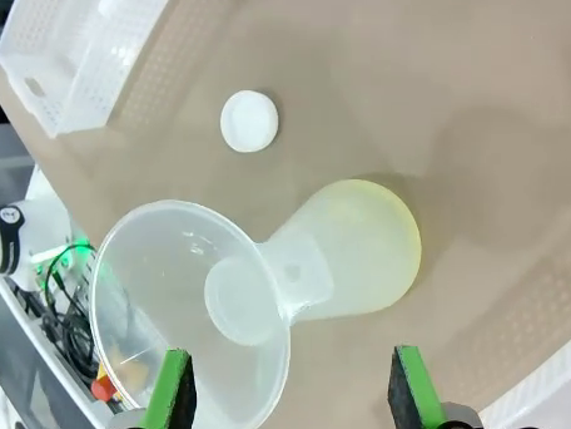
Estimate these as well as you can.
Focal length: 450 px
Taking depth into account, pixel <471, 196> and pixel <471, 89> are 7.8 cm apart.
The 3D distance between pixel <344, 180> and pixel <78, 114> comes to 29.7 cm.
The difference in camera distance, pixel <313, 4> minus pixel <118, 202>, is -14.7 cm.
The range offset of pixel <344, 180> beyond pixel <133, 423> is 25.7 cm.
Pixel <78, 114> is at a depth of 45.1 cm.
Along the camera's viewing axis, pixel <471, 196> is 31.3 cm out.
